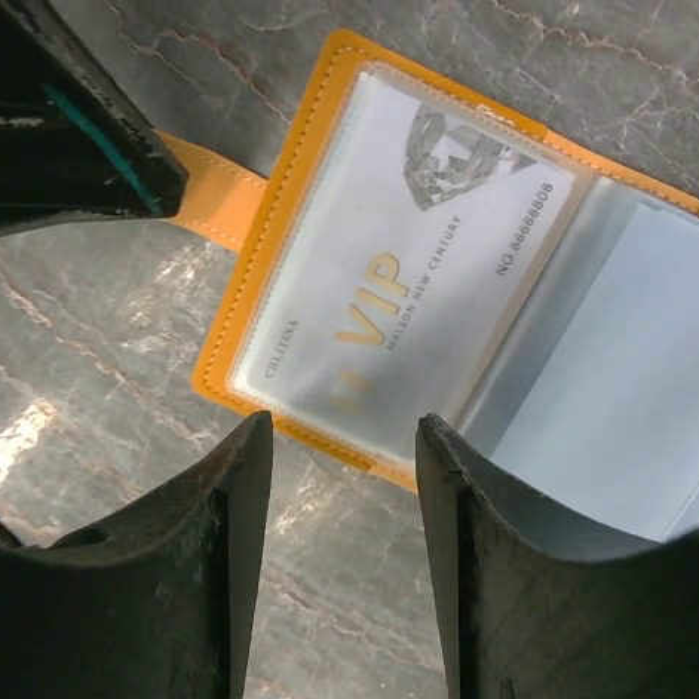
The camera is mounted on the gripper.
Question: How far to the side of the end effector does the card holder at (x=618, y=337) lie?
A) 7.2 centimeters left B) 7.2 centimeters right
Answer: B

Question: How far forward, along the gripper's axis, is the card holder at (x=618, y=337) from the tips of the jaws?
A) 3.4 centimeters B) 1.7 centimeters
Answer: B

